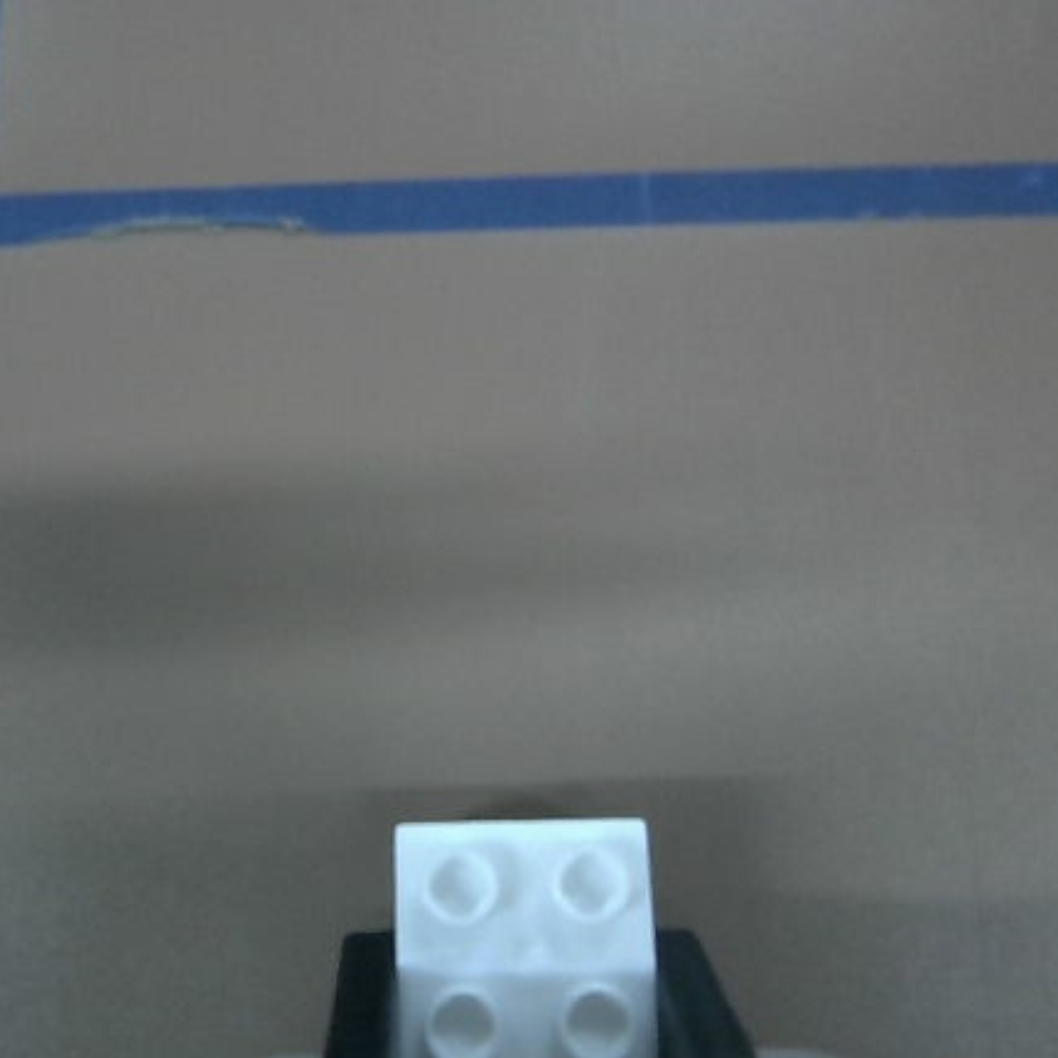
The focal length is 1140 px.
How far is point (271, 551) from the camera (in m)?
0.182
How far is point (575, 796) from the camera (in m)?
0.172
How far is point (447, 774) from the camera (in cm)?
17.3
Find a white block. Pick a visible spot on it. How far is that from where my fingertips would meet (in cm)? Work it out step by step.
Where the fingertips would meet: at (519, 1001), depth: about 16.0 cm
White block: at (526, 919), depth: about 14.1 cm
Forward = object depth - fingertip depth = 14.1 - 16.0 = -1.9 cm
Right of the fingertips: about -0.1 cm
Down from the fingertips: about -1.7 cm
Distance = sqrt(forward^2 + right^2 + down^2) = sqrt((-1.9)^2 + (-0.1)^2 + (-1.7)^2) = 2.6 cm
